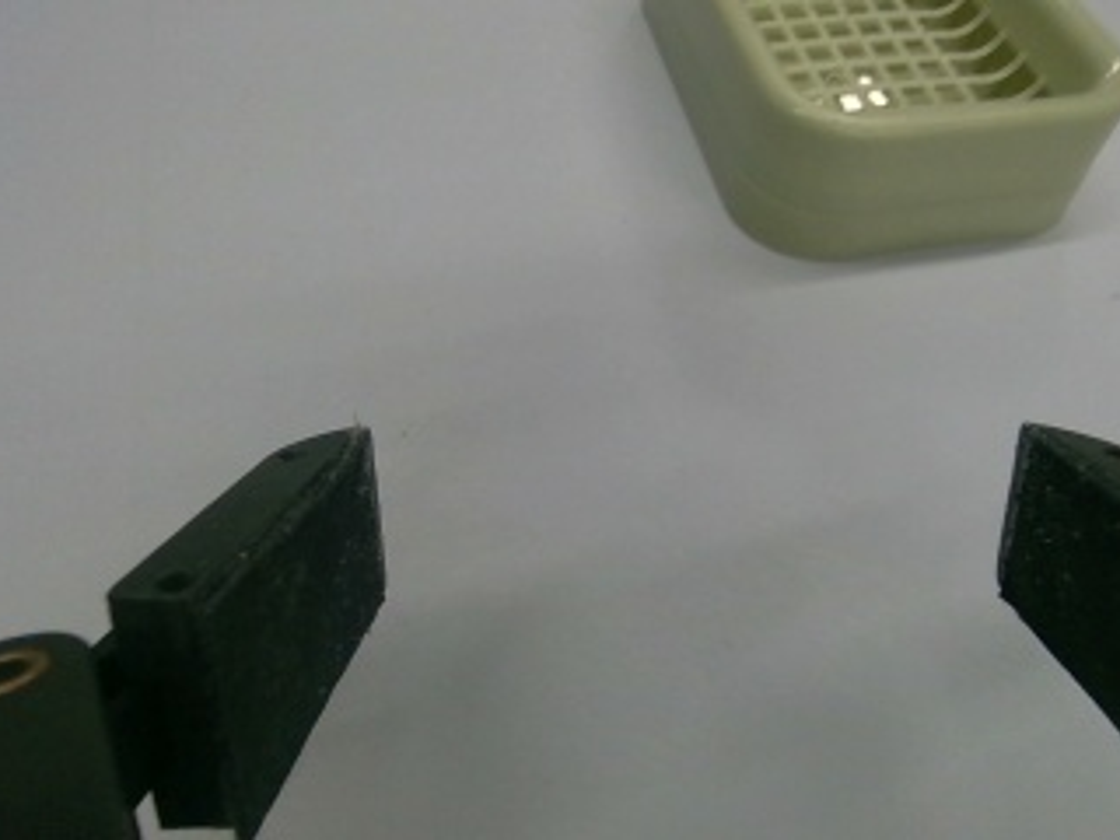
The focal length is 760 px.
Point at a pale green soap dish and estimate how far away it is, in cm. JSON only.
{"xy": [904, 120], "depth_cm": 14.8}
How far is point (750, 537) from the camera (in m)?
0.13
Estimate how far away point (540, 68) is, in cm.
20.5
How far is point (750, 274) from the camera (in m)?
0.17
